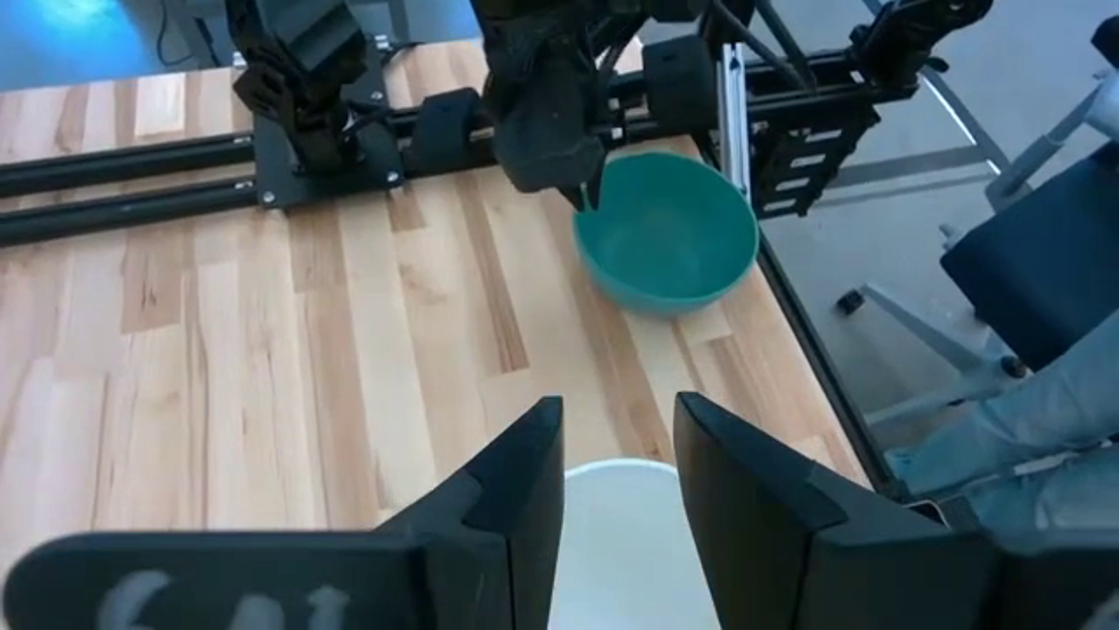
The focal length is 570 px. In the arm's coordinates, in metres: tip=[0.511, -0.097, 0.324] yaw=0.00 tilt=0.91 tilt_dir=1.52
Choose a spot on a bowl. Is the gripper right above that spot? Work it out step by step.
Bowl: pixel (674, 237)
Going straight down, the gripper lands at: (548, 601)
Error right in the image ≈ 0.107 m
Error up in the image ≈ 0.296 m
Image right, in the arm's axes = (cos(yaw), sin(yaw)) = (cos(0.00), sin(0.00)) = (1.000, 0.000)
Image up, in the arm's axes = (-sin(yaw), cos(yaw)) = (0.000, 1.000)
Move = error right * image right + error up * image up = 0.107 * (1.000, 0.000) + 0.296 * (0.000, 1.000) = (0.107, 0.296) m
New position = tip + move = (0.511, -0.097) + (0.107, 0.296) = (0.618, 0.199) m
Distance to move = sqrt(0.107^2 + 0.296^2) = 0.315 m
Lined up (within 0.02 m)? 0.315 >= 0.02, so no
